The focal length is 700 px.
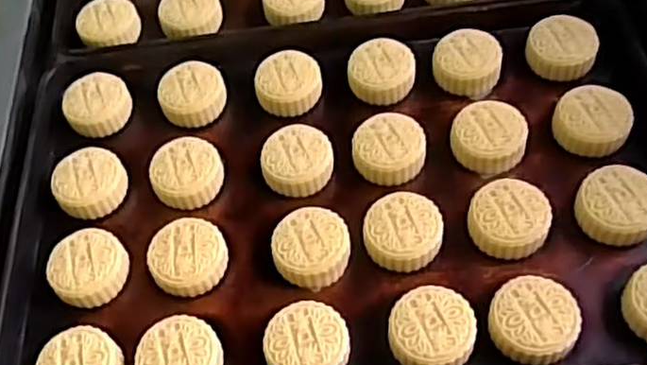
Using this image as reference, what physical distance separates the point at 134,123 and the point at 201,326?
26.9 cm

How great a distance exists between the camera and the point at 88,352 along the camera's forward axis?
54.1 cm

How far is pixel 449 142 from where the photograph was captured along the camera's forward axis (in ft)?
2.17

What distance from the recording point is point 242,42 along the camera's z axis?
2.408 ft

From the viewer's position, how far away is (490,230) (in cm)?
57.9

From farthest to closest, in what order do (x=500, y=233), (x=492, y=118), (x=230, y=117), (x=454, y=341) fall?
(x=230, y=117) > (x=492, y=118) > (x=500, y=233) > (x=454, y=341)

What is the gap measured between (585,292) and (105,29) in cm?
55.1

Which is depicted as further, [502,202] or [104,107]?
[104,107]

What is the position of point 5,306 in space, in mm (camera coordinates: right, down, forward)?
(-270, 105, 580)

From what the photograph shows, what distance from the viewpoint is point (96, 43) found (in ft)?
2.48

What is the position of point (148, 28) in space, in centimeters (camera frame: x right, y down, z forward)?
(-19.7, -17.3, 79.1)

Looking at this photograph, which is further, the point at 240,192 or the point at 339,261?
the point at 240,192

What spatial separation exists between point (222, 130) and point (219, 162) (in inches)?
2.59

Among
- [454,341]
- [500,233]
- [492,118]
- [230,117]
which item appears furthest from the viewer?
[230,117]

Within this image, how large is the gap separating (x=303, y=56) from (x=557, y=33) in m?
0.25

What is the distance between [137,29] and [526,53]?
416 mm

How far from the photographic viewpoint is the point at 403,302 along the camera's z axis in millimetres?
549

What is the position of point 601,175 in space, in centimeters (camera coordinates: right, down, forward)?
(23.6, -0.6, 59.7)

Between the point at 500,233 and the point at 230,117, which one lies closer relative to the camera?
the point at 500,233

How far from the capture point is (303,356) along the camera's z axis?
0.53 m

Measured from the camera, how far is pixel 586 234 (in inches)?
23.42

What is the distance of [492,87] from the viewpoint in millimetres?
698

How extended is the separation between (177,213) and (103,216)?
0.225ft
